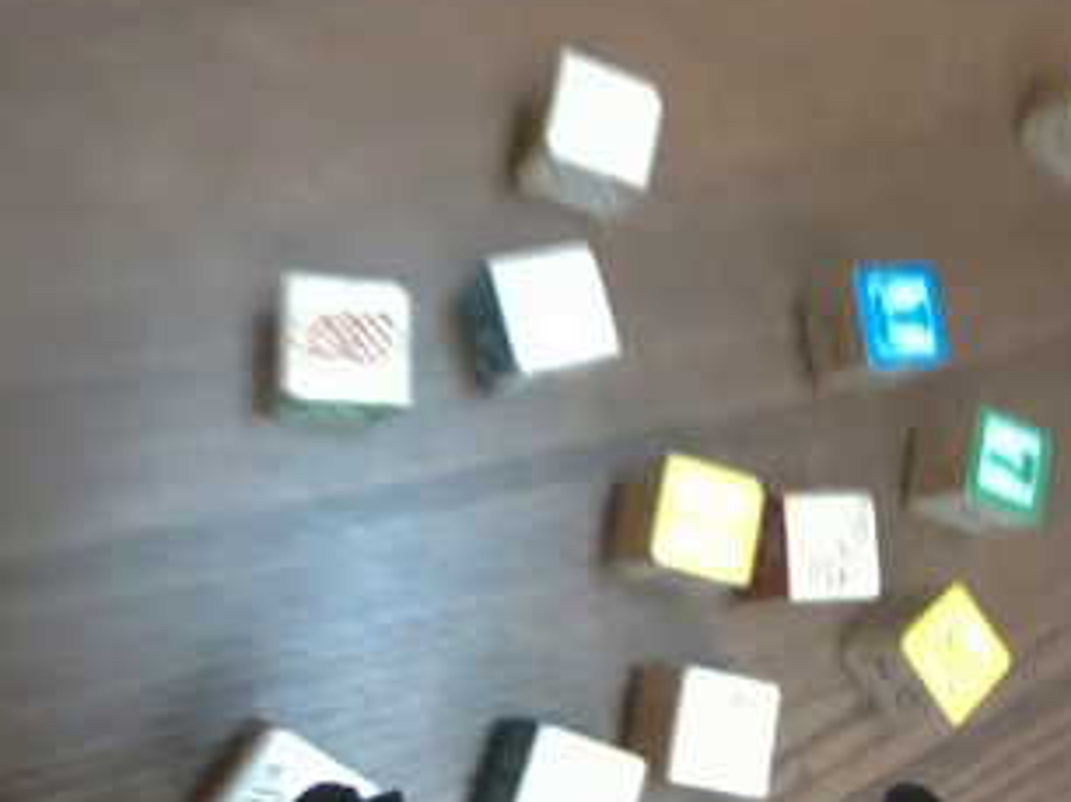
What horizontal direction, left or right, takes the green-R cube located at [974, 481] to the pale wooden cube located at [561, 779] in this picture?
left

Image-space vertical direction needed to move the green-R cube located at [974, 481] onto the pale wooden cube located at [561, 779]: up or down?
down

Does the green-R cube located at [974, 481] have a width below 60 millimetres?
Yes.

